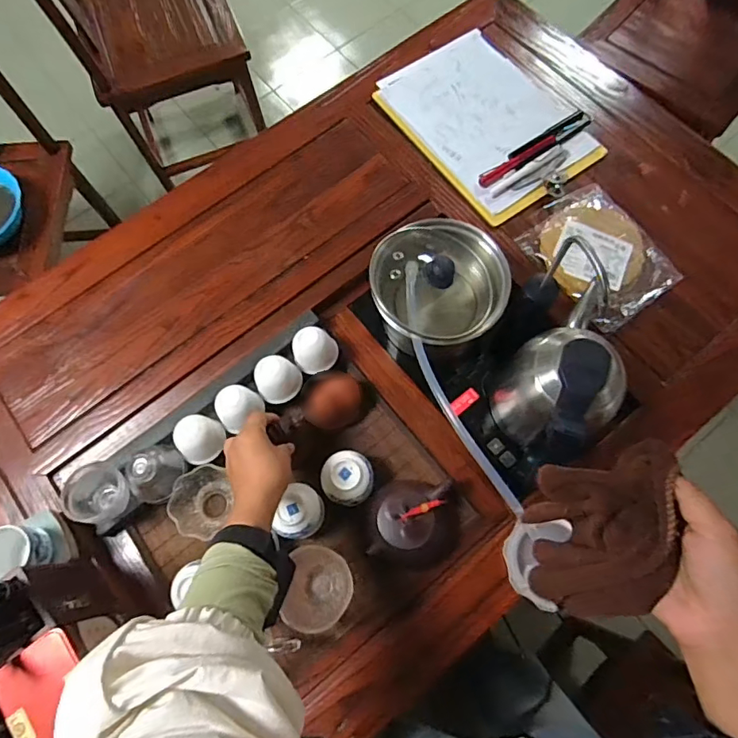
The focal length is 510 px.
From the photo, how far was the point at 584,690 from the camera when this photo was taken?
1073mm

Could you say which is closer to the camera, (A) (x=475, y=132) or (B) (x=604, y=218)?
(B) (x=604, y=218)

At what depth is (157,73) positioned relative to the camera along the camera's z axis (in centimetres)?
134.1

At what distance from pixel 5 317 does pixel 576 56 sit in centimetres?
102.8

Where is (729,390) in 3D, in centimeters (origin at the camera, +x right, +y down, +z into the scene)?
(48.5, 2.9, 68.0)

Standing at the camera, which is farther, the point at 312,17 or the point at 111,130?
the point at 312,17

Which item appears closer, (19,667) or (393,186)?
(19,667)

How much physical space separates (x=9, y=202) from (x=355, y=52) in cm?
141.7

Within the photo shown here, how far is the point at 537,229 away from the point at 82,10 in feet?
4.61

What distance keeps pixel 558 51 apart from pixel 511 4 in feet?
0.41

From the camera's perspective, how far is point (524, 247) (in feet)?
2.47

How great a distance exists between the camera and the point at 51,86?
1725mm

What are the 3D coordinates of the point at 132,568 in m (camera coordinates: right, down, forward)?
(-0.311, 0.263, 0.668)

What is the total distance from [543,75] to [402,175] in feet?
1.09

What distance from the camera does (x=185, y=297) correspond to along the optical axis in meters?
0.75

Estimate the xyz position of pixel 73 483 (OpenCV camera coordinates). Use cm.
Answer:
(-36.8, 14.3, 63.1)

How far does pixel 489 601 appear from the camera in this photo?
617 millimetres

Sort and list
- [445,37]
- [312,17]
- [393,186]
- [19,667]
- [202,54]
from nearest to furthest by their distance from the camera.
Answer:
[19,667]
[393,186]
[445,37]
[202,54]
[312,17]

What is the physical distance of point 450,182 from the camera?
0.79 m

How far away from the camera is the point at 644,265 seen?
733 millimetres

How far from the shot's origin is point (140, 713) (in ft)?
1.01

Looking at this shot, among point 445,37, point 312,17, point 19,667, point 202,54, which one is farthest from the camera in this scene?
point 312,17

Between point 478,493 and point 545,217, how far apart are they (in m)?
0.42
